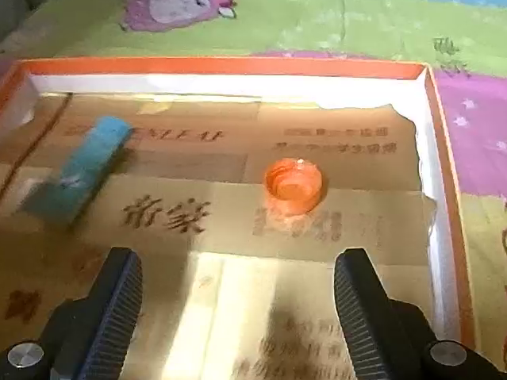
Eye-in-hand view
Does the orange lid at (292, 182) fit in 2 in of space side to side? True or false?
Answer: true
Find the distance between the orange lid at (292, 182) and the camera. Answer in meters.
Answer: roughly 0.257 m
